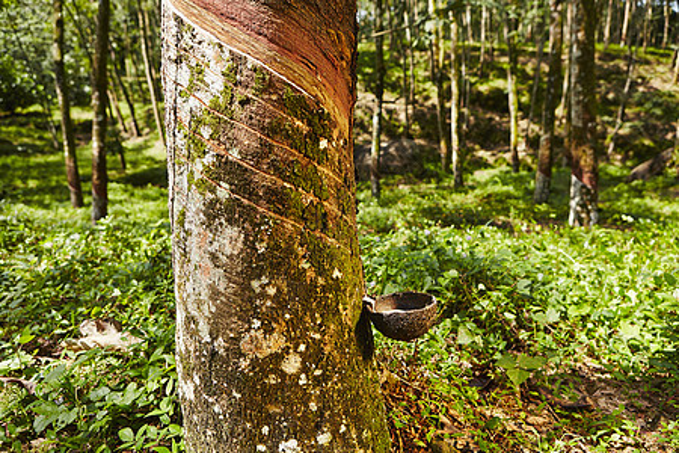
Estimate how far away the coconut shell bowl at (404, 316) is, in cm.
134.2
